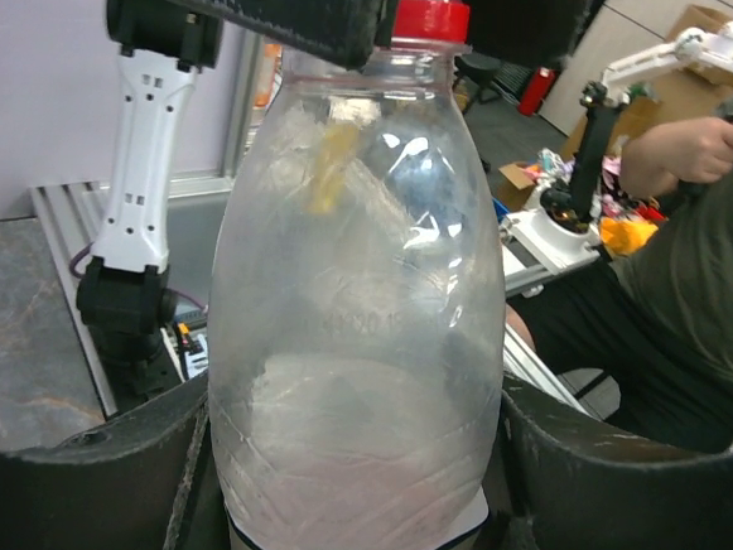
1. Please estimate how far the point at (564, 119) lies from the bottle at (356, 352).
4.199 meters.
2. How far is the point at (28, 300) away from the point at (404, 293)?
0.636 meters.
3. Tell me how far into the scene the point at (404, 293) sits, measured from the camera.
0.076 meters.
